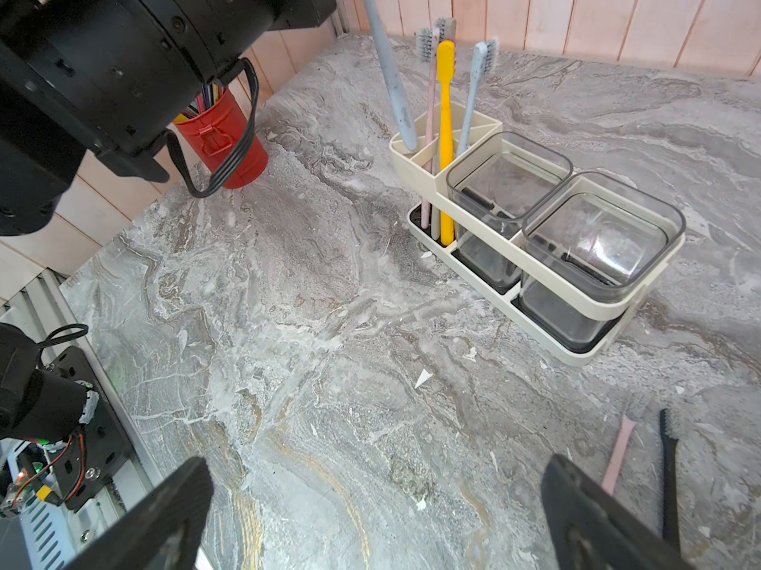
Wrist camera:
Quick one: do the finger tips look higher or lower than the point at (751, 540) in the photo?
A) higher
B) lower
A

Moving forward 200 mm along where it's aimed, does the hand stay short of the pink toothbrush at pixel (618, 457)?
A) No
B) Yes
A

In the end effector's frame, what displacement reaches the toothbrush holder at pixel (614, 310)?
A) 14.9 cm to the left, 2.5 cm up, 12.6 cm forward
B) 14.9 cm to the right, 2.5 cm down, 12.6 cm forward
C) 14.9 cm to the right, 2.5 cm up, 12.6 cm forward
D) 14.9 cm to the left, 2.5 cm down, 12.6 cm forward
B

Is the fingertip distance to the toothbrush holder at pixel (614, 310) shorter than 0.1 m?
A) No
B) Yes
A

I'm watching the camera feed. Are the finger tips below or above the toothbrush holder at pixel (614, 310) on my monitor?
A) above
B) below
B

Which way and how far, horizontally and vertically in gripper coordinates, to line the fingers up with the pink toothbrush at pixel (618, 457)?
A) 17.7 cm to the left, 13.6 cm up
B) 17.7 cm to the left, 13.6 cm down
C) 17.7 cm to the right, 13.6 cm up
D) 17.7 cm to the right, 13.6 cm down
D

